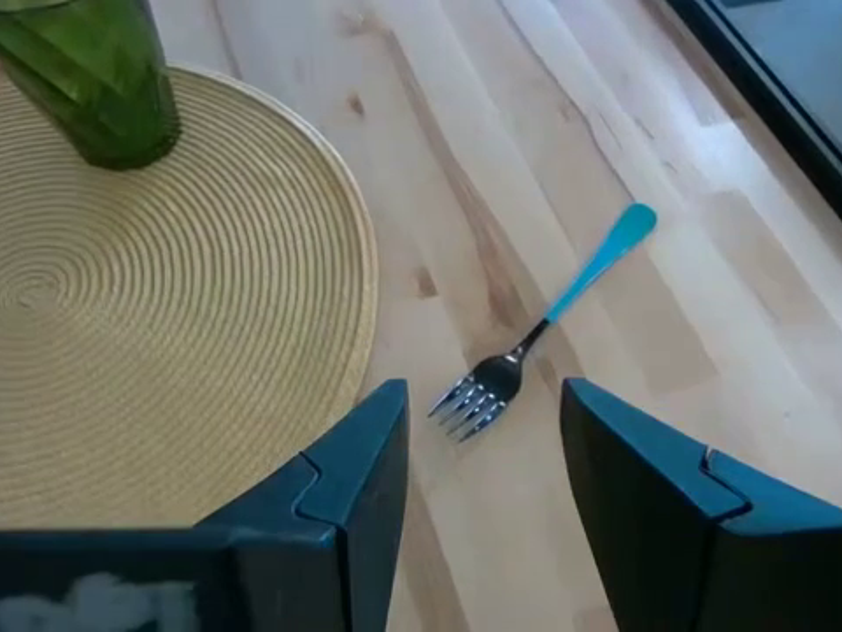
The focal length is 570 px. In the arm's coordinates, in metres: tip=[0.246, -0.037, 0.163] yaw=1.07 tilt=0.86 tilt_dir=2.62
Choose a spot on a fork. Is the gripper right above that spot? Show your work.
Fork: at (497, 376)
Where the gripper would land: (455, 536)
Error right in the image ~ 0.023 m
Error up in the image ~ 0.080 m
Image right, in the arm's axes = (cos(yaw), sin(yaw)) = (cos(1.07), sin(1.07)) = (0.480, 0.877)
Image up, in the arm's axes = (-sin(yaw), cos(yaw)) = (-0.877, 0.480)
Move = error right * image right + error up * image up = 0.023 * (0.480, 0.877) + 0.080 * (-0.877, 0.480) = (-0.059, 0.059) m
New position = tip + move = (0.246, -0.037) + (-0.059, 0.059) = (0.187, 0.022) m
Distance to move = sqrt((-0.059)**2 + 0.059**2) = 0.083 m
Lined up (within 0.02 m)? 0.083 >= 0.02, so no
